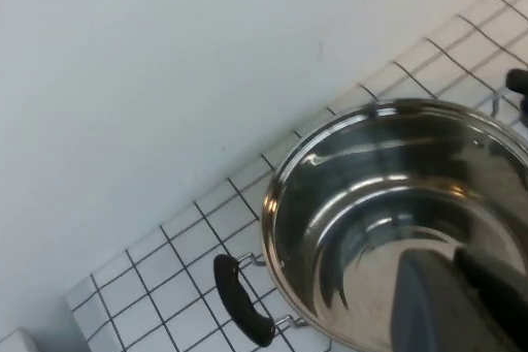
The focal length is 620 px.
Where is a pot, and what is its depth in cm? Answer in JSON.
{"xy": [396, 177], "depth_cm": 63.0}
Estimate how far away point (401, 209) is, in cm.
63.7
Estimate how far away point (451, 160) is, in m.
0.587
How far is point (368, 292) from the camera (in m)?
0.611
